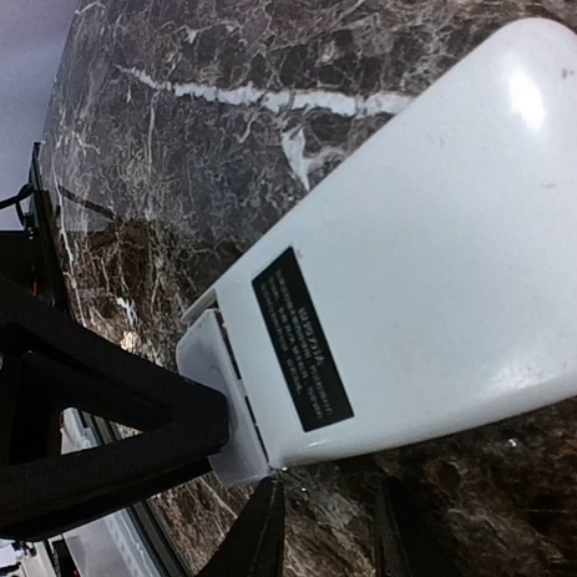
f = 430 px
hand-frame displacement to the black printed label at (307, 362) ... 0.005m left, 0.034m up, 0.009m forward
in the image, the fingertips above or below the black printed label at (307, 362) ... below
